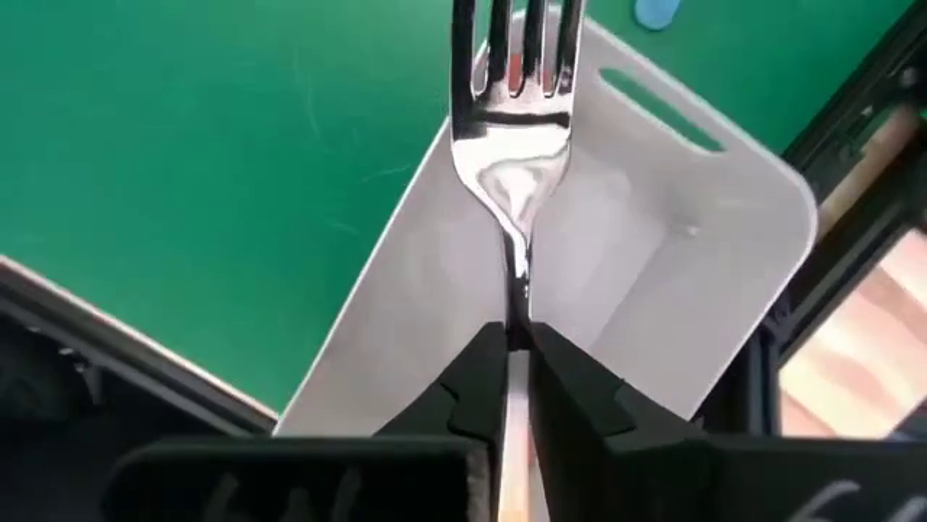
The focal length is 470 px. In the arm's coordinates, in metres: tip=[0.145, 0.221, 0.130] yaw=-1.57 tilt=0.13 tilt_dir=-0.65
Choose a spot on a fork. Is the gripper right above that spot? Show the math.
Fork: at (510, 125)
Spot straight below the gripper: (468, 232)
Gap right in the image ≈ -0.002 m
Gap up in the image ≈ 0.048 m
Image right, in the arm's axes = (cos(yaw), sin(yaw)) = (cos(-1.57), sin(-1.57)) = (0.001, -1.000)
Image up, in the arm's axes = (-sin(yaw), cos(yaw)) = (1.000, 0.001)
Move = gap right × image right + gap up × image up = -0.002 × (0.001, -1.000) + 0.048 × (1.000, 0.001) = (0.048, 0.002) m
Goal = tip + move = (0.145, 0.221) + (0.048, 0.002) = (0.193, 0.223) m
Length of the move = √(0.048² + 0.002²) = 0.048 m
Lined up (within 0.02 m)? 0.048 ≥ 0.02, so no
